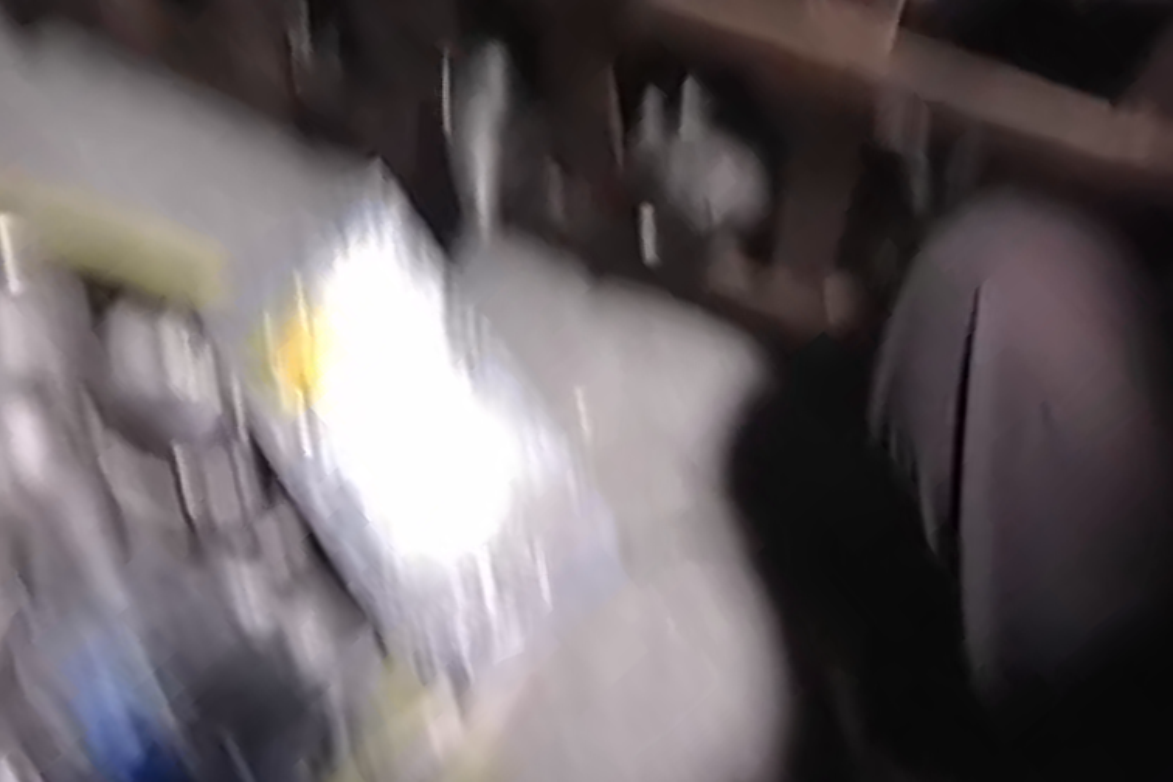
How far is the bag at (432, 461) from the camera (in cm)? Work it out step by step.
Edges: (296, 258), (543, 637)
Actual span ~ 23.3 cm
Apparent span = sqrt((543 - 296)**2 + (637 - 258)**2) = 452 px
Focal length ~ 1180 px
Distance from the camera = focal length * actual span / apparent span = 1180 * 23.3 / 452 = 60.8 cm
